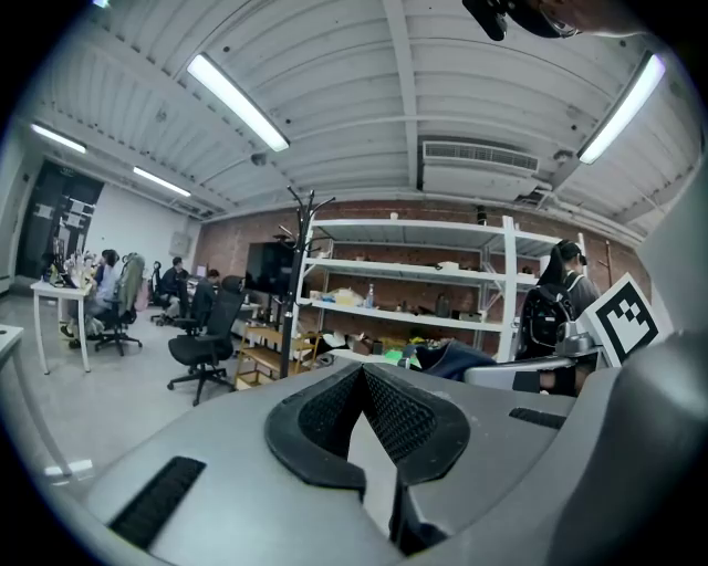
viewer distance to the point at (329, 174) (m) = 2.23
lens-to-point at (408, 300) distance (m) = 1.96
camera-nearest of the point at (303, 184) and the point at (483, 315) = point at (483, 315)
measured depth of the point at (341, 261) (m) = 1.57
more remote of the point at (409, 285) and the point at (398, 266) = point at (409, 285)
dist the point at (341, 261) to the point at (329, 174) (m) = 1.59
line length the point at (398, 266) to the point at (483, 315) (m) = 0.89
